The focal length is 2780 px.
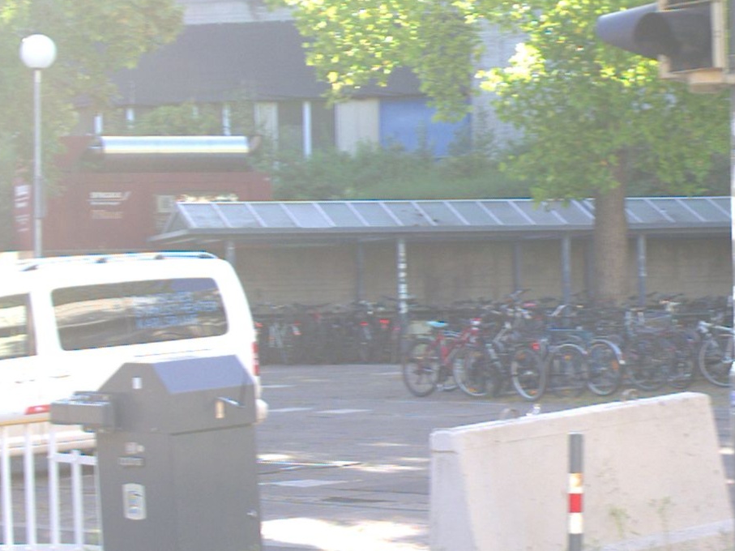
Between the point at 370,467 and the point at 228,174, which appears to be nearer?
the point at 370,467

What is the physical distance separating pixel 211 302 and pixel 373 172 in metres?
33.1

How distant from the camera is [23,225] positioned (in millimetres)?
51962

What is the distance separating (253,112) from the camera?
59117 millimetres

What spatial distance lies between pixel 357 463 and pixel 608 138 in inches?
524

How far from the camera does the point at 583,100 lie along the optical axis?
1429 inches

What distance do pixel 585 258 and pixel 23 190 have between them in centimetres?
1091

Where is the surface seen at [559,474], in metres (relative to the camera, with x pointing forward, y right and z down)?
(13.67, 0.95, 0.98)

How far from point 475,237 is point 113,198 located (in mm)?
6623

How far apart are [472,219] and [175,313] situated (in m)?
24.2

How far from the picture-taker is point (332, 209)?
4803 cm

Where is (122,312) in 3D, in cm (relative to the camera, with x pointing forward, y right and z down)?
(2395, -210, 32)

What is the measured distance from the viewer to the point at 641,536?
14.0m

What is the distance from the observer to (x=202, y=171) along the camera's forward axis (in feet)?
166

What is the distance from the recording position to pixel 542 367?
107ft

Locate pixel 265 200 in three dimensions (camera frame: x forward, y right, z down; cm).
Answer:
(4816, -177, -129)

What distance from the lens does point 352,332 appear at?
48867mm

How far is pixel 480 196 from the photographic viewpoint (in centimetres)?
4921

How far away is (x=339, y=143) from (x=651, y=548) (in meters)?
51.4
